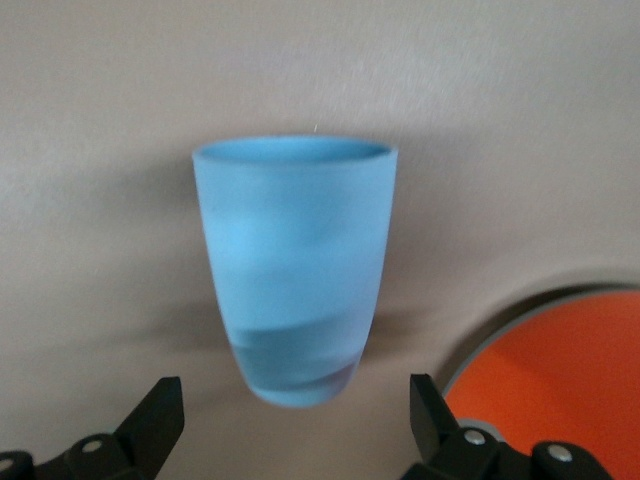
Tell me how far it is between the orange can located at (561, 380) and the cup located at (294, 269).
121 mm
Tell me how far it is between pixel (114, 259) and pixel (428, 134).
169 mm
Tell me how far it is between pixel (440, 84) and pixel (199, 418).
224 mm
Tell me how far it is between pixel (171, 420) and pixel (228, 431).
105 mm
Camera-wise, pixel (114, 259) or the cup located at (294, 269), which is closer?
The cup located at (294, 269)
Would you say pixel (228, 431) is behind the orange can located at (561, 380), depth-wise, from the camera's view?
Yes
